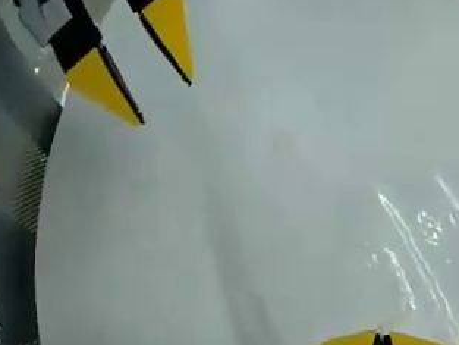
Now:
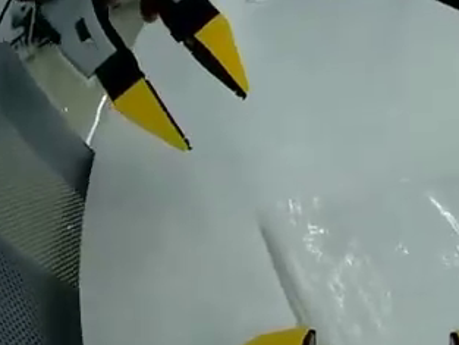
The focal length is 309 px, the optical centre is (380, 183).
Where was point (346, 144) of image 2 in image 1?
[312, 130]
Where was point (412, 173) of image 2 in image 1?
[374, 172]
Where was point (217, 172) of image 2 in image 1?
[176, 146]
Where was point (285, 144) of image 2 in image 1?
[248, 123]
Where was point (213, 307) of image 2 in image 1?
[155, 291]
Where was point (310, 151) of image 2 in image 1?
[272, 134]
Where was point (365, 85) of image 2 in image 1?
[346, 66]
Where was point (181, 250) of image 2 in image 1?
[130, 228]
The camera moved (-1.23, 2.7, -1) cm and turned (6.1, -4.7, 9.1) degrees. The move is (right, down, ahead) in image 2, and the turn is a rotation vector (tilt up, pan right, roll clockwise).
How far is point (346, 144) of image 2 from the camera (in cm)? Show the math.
Match in image 1: (312, 130)
Lens distortion: small
With the camera's turn undone = (312, 130) rotated by (-6.1, 4.7, -9.1) degrees = (334, 173)
Disparity in y = 173 - 144 = 29 px
Pixels from centre = 173 - 183 = -10 px
Depth = (focal length * move down - pixels from centre * move ahead) / disparity = (309 * 2.7 - (-10) * (-1)) / 29 = (834.3 - 10) / 29 = 824.3 / 29 = 28.4 cm
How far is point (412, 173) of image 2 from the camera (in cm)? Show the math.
Match in image 1: (374, 172)
Lens distortion: small
With the camera's turn undone = (374, 172) rotated by (-6.1, 4.7, -9.1) degrees = (400, 204)
Disparity in y = 204 - 173 = 31 px
Pixels from centre = 204 - 183 = 21 px
Depth = (focal length * move down - pixels from centre * move ahead) / disparity = (309 * 2.7 - 21 * (-1)) / 31 = (834.3 - (-21)) / 31 = 855.3 / 31 = 27.6 cm
